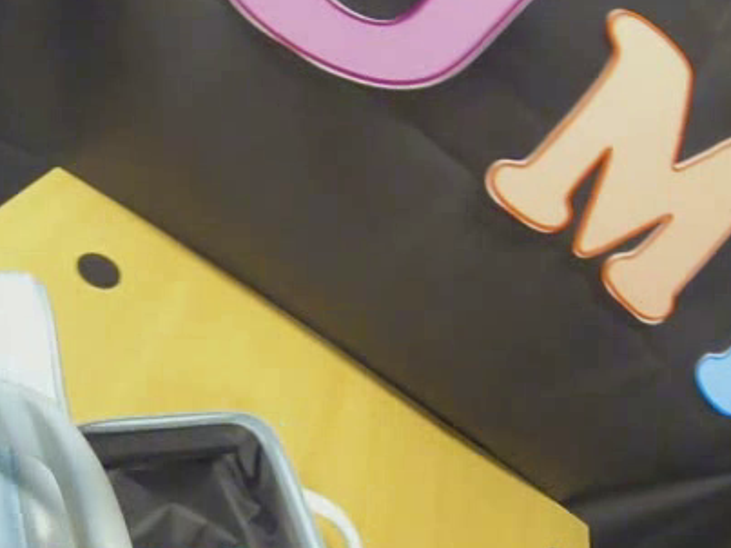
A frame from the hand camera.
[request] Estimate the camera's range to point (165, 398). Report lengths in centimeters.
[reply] approx. 55.5 centimeters
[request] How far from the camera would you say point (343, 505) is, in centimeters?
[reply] approx. 60.9 centimeters
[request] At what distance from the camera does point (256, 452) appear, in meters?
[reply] approx. 0.509 meters
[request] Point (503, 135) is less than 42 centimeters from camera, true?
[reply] nope
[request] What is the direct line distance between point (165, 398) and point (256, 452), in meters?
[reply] approx. 0.124 meters
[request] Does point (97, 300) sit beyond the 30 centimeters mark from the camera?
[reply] yep
